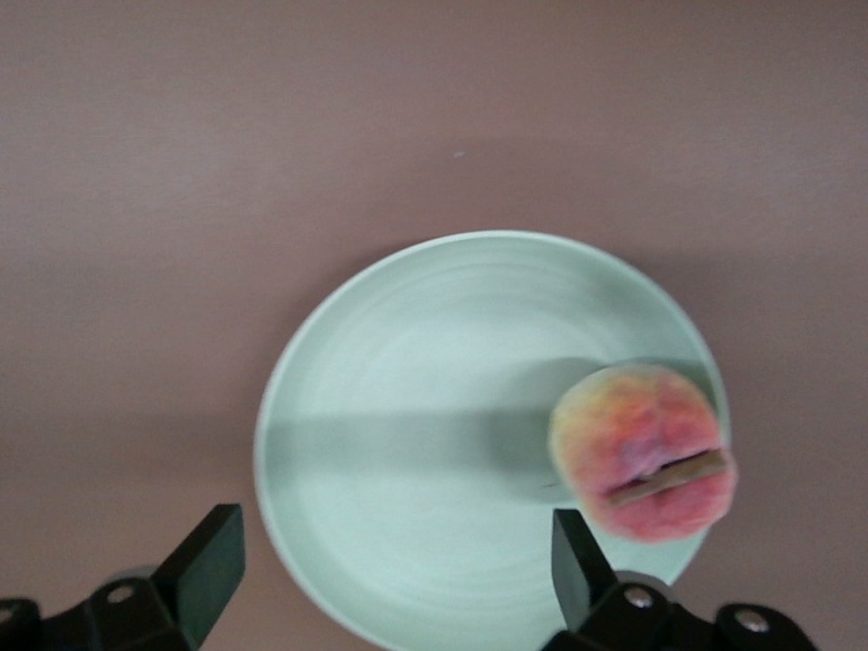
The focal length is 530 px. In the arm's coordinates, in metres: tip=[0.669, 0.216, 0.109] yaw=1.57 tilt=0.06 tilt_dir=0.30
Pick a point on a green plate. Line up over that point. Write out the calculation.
Green plate: at (407, 407)
Where the gripper would land: (410, 408)
Error right in the picture ≈ -0.001 m
Error up in the picture ≈ 0.000 m
Picture right, in the arm's axes = (cos(yaw), sin(yaw)) = (cos(1.57), sin(1.57)) = (0.001, 1.000)
Picture up, in the arm's axes = (-sin(yaw), cos(yaw)) = (-1.000, 0.001)
Move = error right × picture right + error up × picture up = -0.001 × (0.001, 1.000) + 0.000 × (-1.000, 0.001) = (0.000, -0.001) m
New position = tip + move = (0.669, 0.216) + (0.000, -0.001) = (0.669, 0.215) m
Distance to move = √(0.000² + (-0.001)²) = 0.001 m
Lined up before the move (within 0.02 m)? 0.001 < 0.02, so yes
